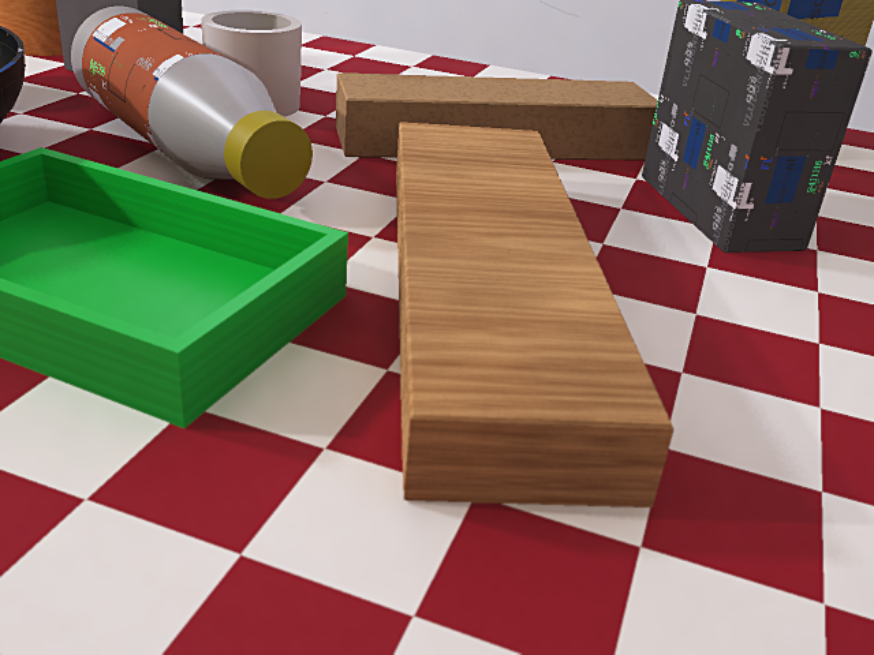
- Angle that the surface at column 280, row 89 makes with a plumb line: 2 deg
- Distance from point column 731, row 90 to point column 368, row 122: 6.1 inches
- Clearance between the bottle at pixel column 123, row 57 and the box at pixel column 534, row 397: 1.3 inches
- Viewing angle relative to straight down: 59 deg
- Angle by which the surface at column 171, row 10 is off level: 90 deg
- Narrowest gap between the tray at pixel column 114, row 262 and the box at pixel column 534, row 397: 0.7 inches
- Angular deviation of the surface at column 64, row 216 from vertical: 90 deg
